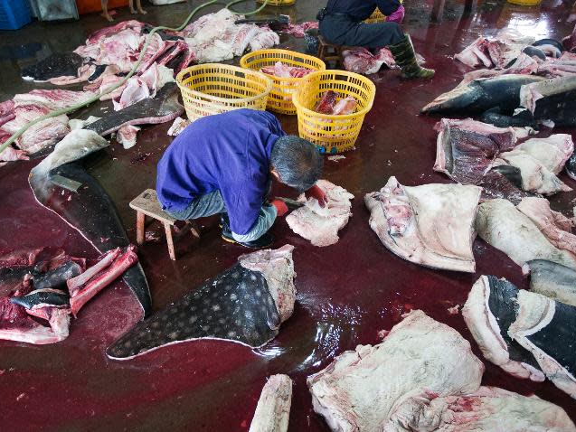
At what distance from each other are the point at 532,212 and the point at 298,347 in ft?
7.42

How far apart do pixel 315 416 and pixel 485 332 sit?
123cm

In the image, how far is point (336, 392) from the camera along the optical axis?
6.77ft

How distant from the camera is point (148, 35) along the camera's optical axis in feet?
18.0

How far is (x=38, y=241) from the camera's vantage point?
318 cm

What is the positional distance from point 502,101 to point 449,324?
3.16 metres

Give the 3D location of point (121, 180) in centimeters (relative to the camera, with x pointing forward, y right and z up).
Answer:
(379, -164, 35)

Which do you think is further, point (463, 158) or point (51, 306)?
point (463, 158)

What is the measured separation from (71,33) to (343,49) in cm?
475

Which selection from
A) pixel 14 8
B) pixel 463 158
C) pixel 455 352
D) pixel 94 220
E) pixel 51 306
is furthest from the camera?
pixel 14 8

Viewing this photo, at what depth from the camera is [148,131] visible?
4.46 meters

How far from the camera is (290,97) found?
4.61m

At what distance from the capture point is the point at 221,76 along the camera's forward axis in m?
4.44

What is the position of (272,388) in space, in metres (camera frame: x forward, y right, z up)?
(2.17, -0.09, -0.97)

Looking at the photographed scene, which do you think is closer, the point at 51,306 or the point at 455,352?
the point at 455,352

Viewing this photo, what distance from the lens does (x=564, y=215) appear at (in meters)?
3.53

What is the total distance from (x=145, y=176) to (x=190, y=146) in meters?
1.47

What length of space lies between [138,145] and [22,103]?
57.0 inches

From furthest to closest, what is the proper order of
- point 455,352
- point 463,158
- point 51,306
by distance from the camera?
point 463,158
point 51,306
point 455,352

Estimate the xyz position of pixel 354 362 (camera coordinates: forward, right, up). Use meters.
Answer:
(2.26, 0.39, -0.87)

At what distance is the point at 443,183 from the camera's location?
3.59 m

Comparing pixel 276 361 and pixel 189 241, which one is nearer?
pixel 276 361

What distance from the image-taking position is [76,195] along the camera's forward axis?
3285 mm
